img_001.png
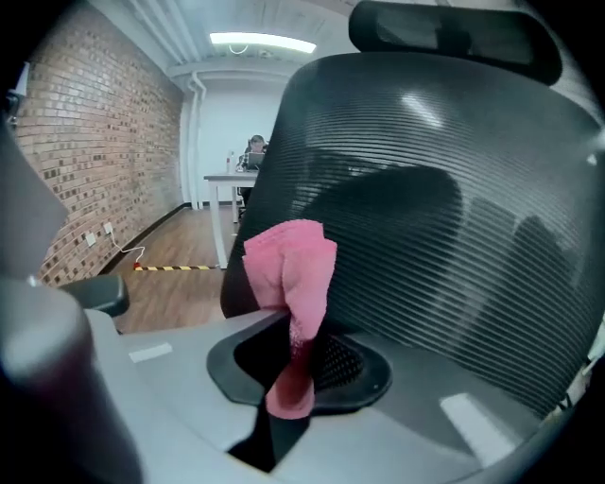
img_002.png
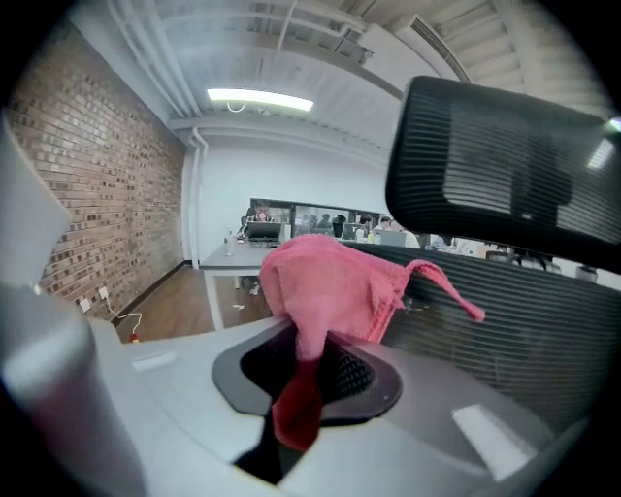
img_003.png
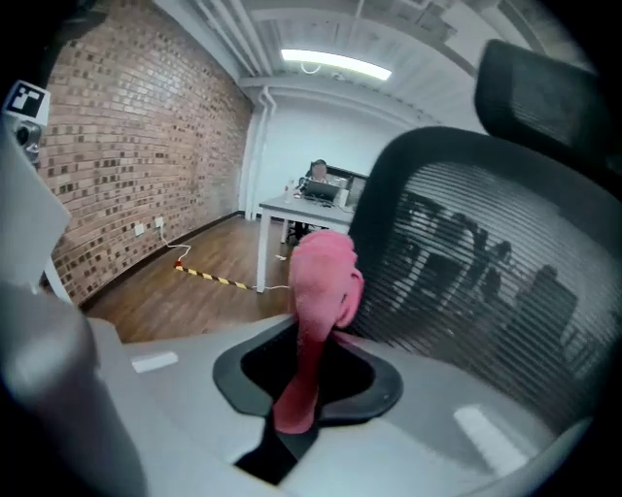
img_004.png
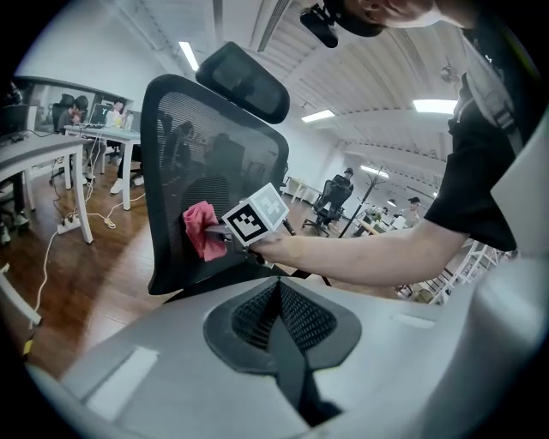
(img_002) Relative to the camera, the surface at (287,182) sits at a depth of 2.67 metres.
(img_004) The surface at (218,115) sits 0.26 metres from the camera.
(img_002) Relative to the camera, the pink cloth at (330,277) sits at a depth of 0.09 metres.
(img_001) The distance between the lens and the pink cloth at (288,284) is 0.09 metres.
